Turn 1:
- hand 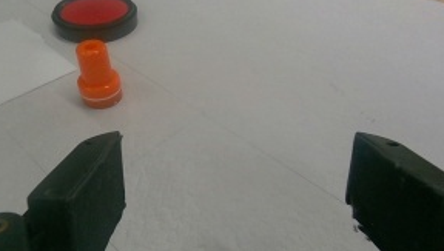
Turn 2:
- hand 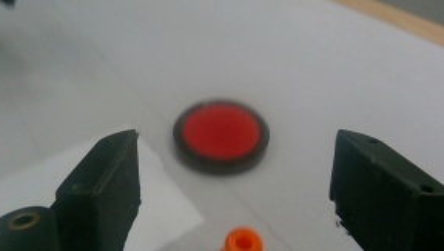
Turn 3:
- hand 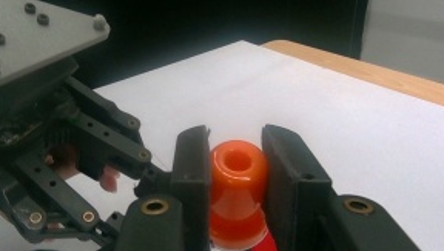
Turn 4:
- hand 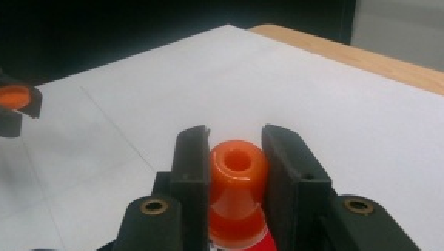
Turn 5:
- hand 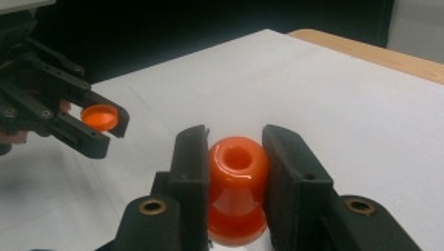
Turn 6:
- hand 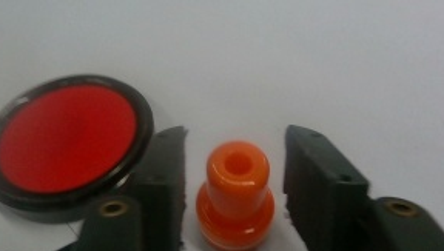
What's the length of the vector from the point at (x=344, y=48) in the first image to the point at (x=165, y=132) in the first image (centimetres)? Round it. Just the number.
17
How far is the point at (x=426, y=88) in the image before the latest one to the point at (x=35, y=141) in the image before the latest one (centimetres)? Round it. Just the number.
46
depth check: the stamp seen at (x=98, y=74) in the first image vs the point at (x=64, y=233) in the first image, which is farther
stamp seen at (x=98, y=74) in the first image
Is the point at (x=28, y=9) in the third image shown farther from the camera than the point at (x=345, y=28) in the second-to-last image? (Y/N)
N
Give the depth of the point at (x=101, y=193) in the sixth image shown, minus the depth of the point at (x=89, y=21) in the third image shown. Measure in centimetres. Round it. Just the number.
-3
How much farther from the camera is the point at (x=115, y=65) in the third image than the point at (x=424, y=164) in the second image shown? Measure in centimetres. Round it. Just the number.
47
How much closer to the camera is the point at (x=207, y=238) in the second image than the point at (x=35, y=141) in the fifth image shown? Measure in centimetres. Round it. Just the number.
19
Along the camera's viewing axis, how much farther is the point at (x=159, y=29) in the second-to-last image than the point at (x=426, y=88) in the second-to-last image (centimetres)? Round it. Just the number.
48
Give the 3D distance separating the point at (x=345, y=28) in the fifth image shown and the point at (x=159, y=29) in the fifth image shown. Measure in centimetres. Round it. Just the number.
76
